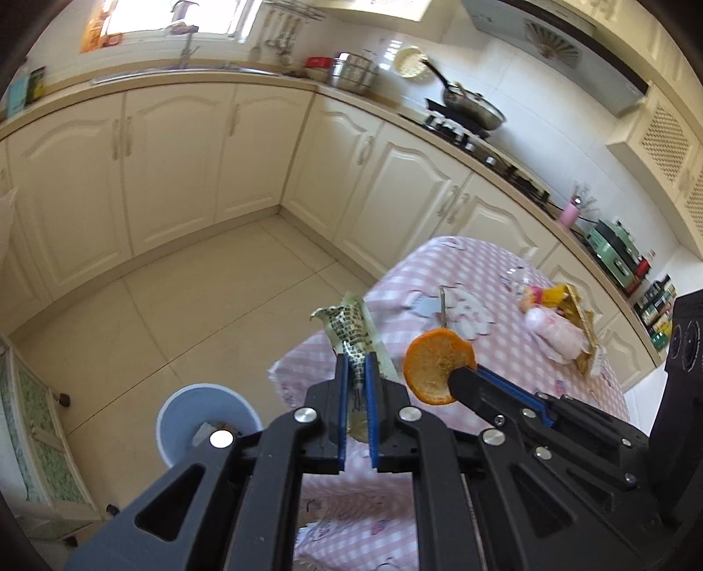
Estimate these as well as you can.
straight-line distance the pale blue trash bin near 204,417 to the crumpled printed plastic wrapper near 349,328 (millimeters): 681
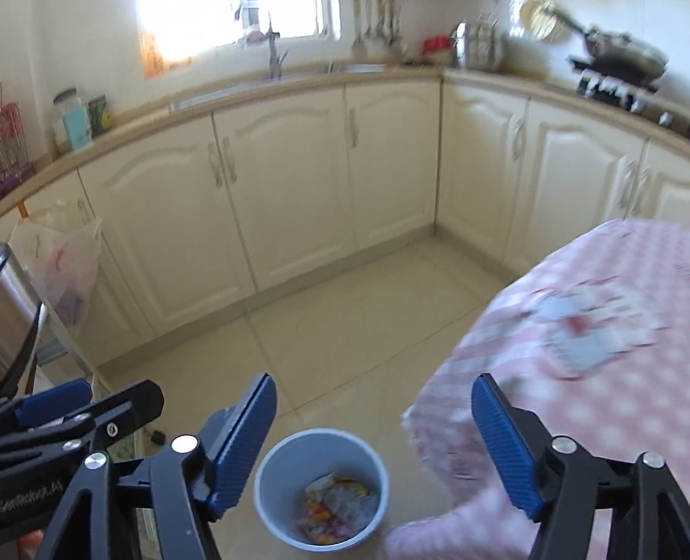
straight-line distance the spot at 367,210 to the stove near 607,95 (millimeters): 1015
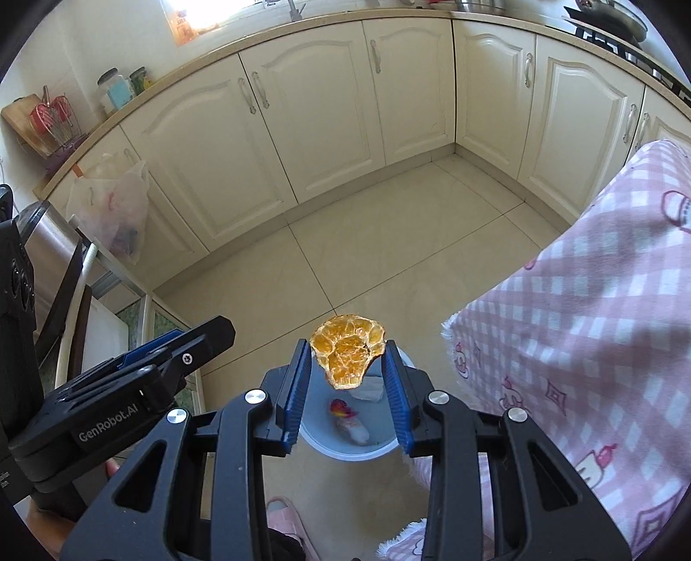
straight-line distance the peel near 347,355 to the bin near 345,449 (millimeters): 444
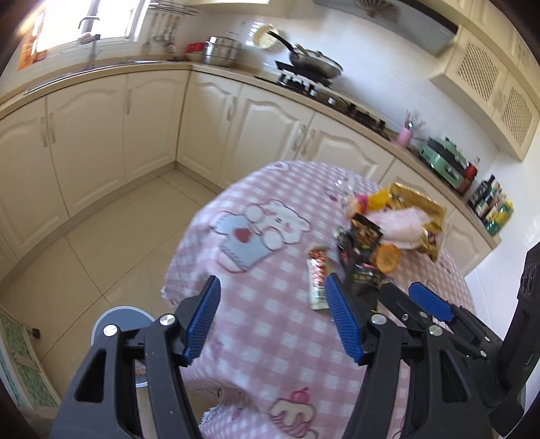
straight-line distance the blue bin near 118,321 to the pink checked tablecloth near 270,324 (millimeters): 613
